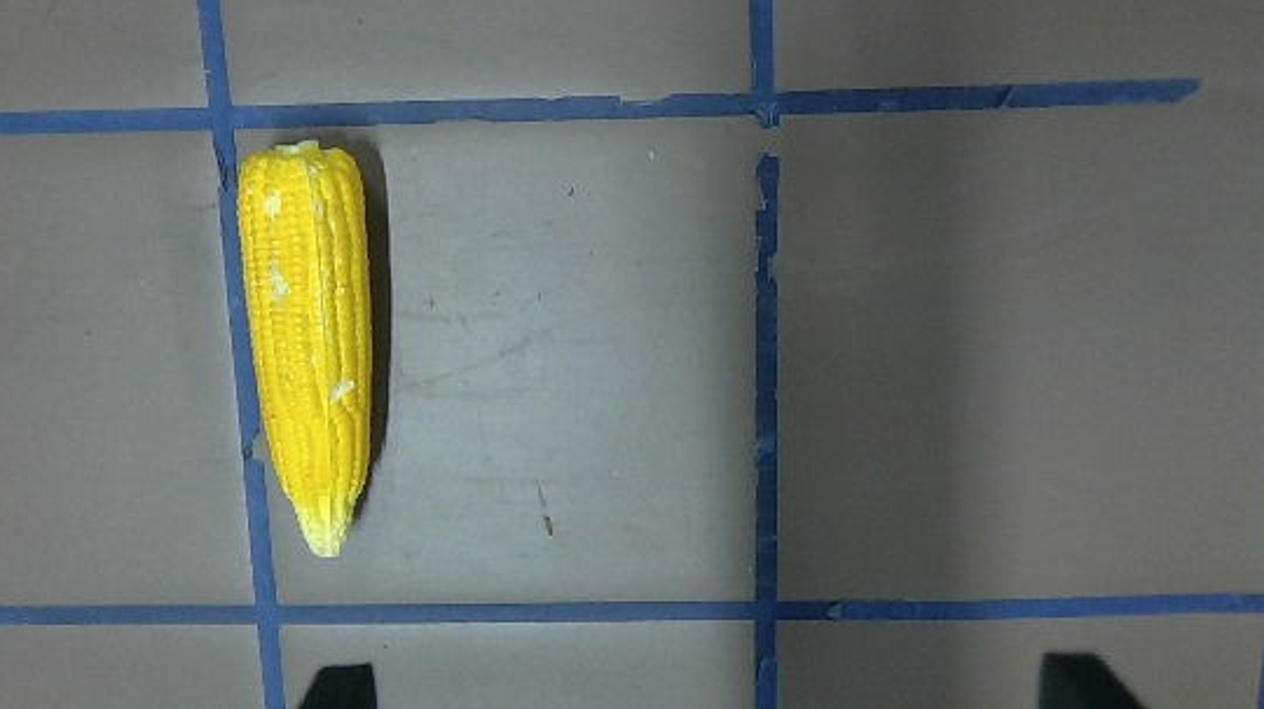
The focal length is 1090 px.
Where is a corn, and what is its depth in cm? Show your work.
Location: (305, 246)
Edges: (297, 146), (324, 555)
Size in the image = √((324 − 297)² + (555 − 146)²) = 410 px
True size ≈ 18.3 cm
Depth = focal length × true size ÷ size in the image = 1090 × 18.3 ÷ 410 = 48.7 cm
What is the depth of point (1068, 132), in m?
0.468
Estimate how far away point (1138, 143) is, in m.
0.468
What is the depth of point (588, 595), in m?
0.519
